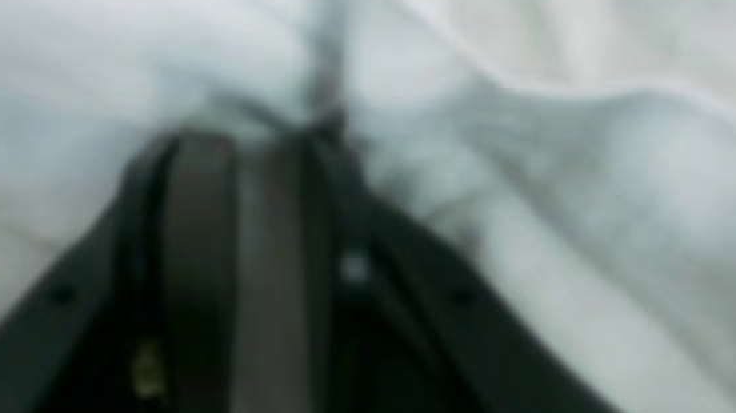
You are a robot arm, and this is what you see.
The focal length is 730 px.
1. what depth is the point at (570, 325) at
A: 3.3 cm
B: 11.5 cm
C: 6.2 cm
B
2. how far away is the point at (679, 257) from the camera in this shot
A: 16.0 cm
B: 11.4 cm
B
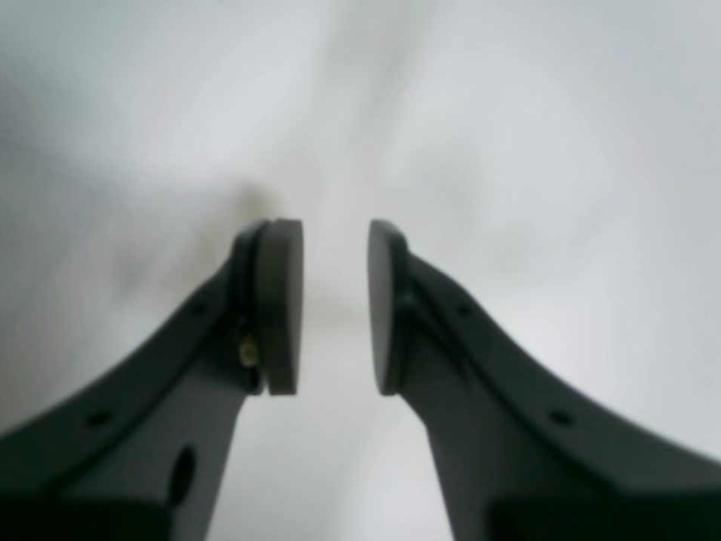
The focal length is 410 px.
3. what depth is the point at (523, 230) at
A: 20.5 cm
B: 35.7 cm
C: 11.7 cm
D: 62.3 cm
A
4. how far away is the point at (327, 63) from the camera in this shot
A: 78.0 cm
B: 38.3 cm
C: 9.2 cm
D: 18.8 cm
D
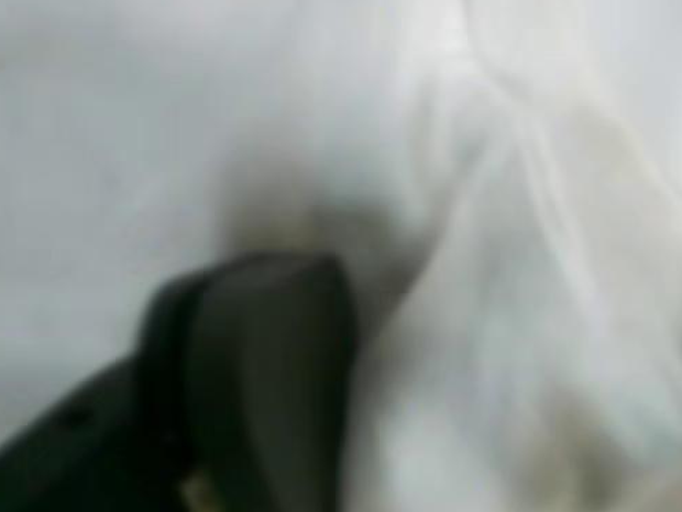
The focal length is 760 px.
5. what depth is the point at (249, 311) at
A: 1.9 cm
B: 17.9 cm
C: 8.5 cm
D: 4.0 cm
C
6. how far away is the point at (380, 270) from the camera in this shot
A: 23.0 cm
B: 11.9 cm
B
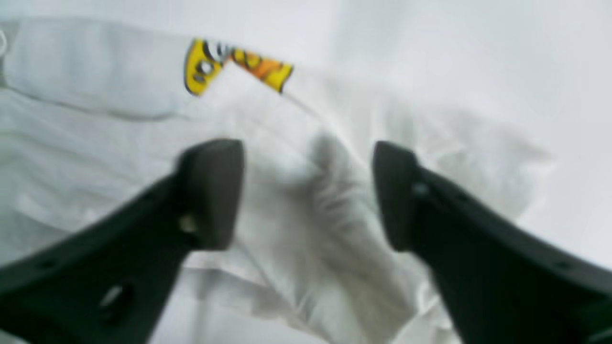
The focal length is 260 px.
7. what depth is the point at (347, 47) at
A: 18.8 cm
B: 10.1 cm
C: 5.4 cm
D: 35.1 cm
A
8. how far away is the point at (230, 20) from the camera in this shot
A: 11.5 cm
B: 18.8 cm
B
